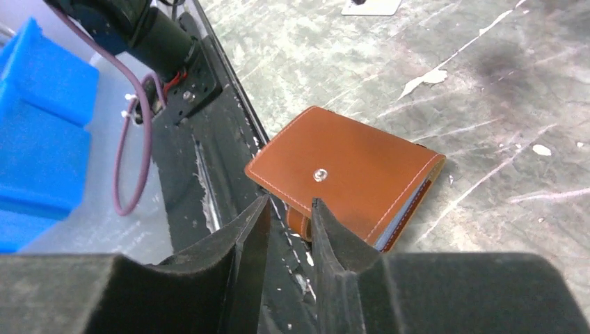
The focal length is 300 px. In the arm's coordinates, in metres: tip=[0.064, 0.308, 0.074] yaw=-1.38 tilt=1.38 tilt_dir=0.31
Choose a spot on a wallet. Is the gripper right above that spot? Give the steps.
Wallet: at (330, 159)
Where the gripper would land: (343, 232)
Offset right in the picture ≈ 0.008 m (measured in the arm's xy plane; from this camera angle, the point appears left of the landing spot)
Offset up in the picture ≈ 0.038 m
Picture right, in the arm's axes = (cos(yaw), sin(yaw)) = (cos(-1.38), sin(-1.38)) = (0.190, -0.982)
Picture up, in the arm's axes = (-sin(yaw), cos(yaw)) = (0.982, 0.190)
Move = offset right * picture right + offset up * picture up = 0.008 * (0.190, -0.982) + 0.038 * (0.982, 0.190) = (0.039, -0.001) m
Target = tip + move = (0.064, 0.308) + (0.039, -0.001) = (0.103, 0.307) m
Length of the move = sqrt(0.039^2 + (-0.001)^2) = 0.039 m
Lined up (within 0.02 m)? 0.039 >= 0.02, so no
